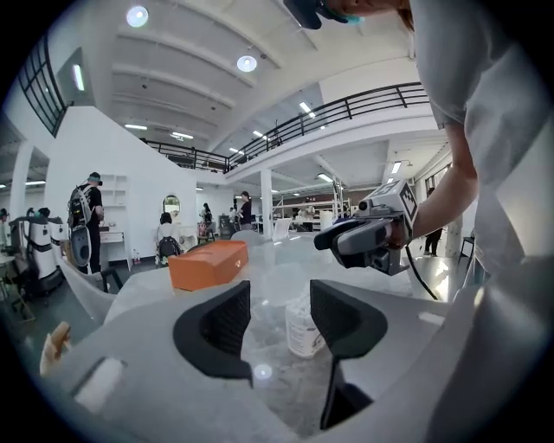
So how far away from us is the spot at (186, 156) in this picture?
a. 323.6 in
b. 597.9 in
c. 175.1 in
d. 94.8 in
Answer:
c. 175.1 in
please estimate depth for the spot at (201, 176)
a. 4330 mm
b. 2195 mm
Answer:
a. 4330 mm
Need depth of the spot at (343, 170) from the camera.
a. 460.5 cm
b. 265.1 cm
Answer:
a. 460.5 cm
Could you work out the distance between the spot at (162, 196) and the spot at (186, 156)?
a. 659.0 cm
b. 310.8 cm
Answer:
b. 310.8 cm
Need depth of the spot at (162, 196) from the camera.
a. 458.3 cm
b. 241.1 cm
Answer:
b. 241.1 cm
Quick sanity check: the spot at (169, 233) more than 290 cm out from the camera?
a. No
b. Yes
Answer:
a. No
